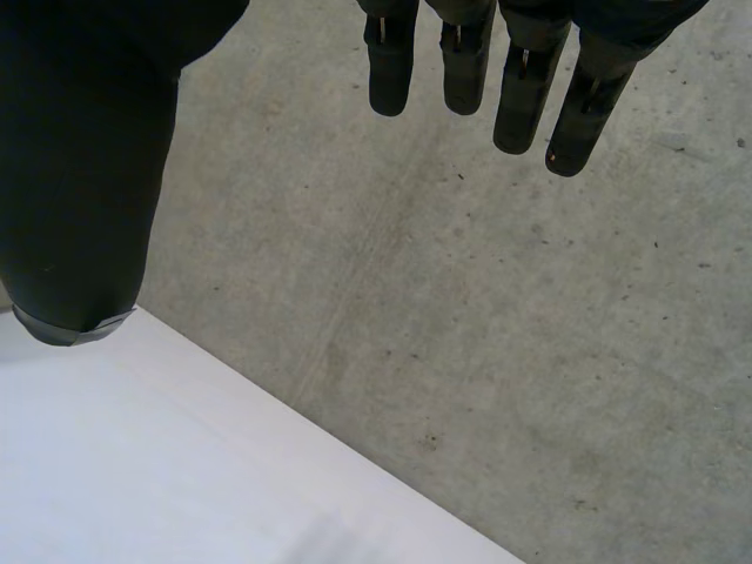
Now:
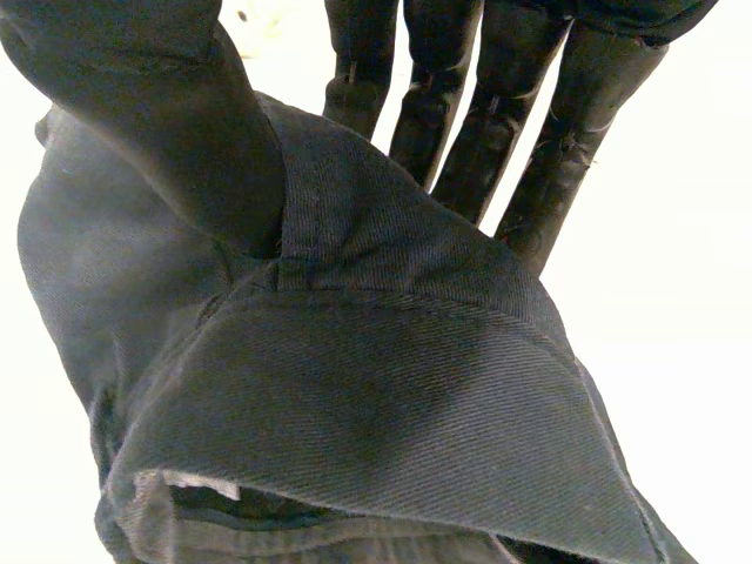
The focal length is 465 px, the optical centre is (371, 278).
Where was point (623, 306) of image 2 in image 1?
[476, 496]
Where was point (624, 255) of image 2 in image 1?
[463, 444]
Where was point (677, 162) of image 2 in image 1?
[483, 350]
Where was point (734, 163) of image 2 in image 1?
[528, 346]
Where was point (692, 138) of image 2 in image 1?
[489, 327]
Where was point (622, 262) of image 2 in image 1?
[463, 452]
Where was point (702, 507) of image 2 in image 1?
out of view
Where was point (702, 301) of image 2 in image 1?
[542, 479]
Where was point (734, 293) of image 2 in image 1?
[566, 466]
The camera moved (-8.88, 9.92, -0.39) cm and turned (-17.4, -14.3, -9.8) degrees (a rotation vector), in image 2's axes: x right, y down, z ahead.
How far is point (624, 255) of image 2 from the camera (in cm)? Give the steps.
Same point in image 1: (463, 444)
Lens distortion: small
With the camera's turn undone = (463, 444) rotated by (17.4, 14.3, 9.8) degrees = (563, 326)
Parallax in y = 326 - 255 = 71 px
Pixels from centre = 326 - 278 = 48 px
Depth = (focal length · move down - pixels from centre · move ahead) / parallax = (465 · 9.92 - 48 · (-0.39)) / 71 = (4612.8 - (-18.72)) / 71 = 4631.52 / 71 = 65.2 cm
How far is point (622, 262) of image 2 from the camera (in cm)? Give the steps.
Same point in image 1: (463, 452)
Lens distortion: small
With the camera's turn undone = (463, 452) rotated by (17.4, 14.3, 9.8) degrees = (561, 333)
Parallax in y = 333 - 262 = 71 px
Pixels from centre = 333 - 278 = 55 px
Depth = (focal length · move down - pixels from centre · move ahead) / parallax = (465 · 9.92 - 55 · (-0.39)) / 71 = (4612.8 - (-21.45)) / 71 = 4634.25 / 71 = 65.3 cm
